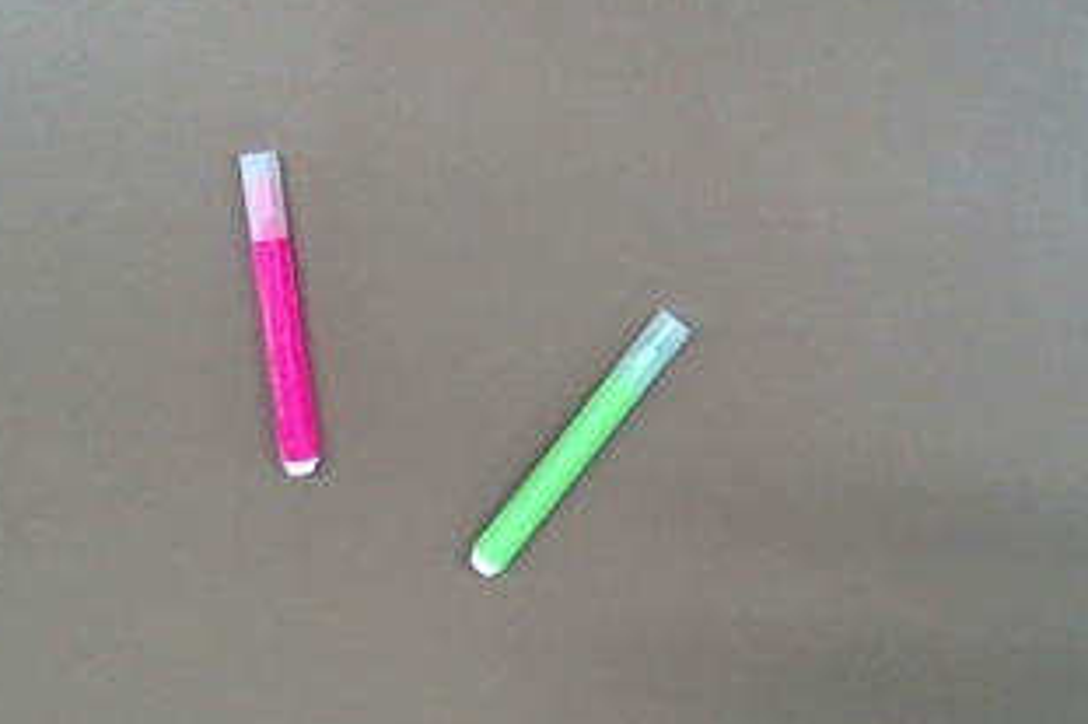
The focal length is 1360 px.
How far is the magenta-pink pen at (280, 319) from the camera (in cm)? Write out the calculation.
Real span ~ 13.2 cm
Endpoints: (257, 152), (303, 474)
Apparent span = sqrt((303 - 257)**2 + (474 - 152)**2) = 325 px
Distance from the camera = focal length * real span / apparent span = 1360 * 13.2 / 325 = 55.2 cm
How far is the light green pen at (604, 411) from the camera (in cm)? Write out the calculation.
Real span ~ 13.1 cm
Endpoints: (480, 568), (678, 319)
Apparent span = sqrt((678 - 480)**2 + (568 - 319)**2) = 318 px
Distance from the camera = focal length * real span / apparent span = 1360 * 13.1 / 318 = 56.0 cm
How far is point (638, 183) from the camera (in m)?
0.553
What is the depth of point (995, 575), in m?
0.571
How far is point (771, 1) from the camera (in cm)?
54.5
